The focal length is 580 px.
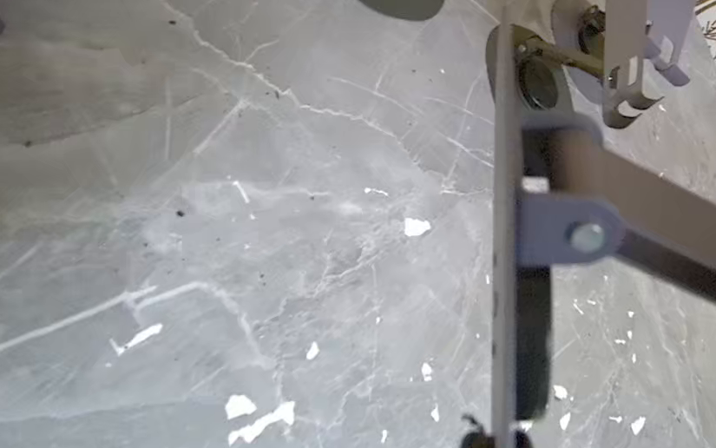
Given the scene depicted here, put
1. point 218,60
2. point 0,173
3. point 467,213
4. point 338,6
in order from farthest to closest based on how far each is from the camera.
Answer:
point 467,213 → point 338,6 → point 218,60 → point 0,173

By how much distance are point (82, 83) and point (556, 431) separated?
253 mm

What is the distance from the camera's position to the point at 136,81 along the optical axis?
21.6 centimetres

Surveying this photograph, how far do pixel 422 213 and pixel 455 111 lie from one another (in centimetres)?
6.1

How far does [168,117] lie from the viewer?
22.0cm

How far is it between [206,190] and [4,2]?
0.080m

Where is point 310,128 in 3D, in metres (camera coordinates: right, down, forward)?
(-0.018, -0.039, 0.252)

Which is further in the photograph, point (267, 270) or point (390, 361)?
point (390, 361)

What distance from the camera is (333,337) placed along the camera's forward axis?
239mm

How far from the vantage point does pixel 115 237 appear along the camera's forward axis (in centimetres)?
20.4

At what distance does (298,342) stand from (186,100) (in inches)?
3.62

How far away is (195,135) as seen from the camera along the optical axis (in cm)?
22.4

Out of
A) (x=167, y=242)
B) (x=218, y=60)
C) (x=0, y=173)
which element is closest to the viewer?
(x=0, y=173)

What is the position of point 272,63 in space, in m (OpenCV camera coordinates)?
(-0.033, -0.063, 0.247)

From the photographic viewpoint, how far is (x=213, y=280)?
21.8cm

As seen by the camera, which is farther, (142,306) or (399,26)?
(399,26)

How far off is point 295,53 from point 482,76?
12.0cm

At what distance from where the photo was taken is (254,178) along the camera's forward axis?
23.4 centimetres

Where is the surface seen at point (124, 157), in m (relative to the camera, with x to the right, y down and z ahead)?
(-0.073, -0.022, 0.210)

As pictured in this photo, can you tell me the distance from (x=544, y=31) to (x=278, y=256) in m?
0.247

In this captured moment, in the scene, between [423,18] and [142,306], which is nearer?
[142,306]

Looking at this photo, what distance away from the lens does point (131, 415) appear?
19.8cm

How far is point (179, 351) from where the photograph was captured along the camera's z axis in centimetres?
20.8
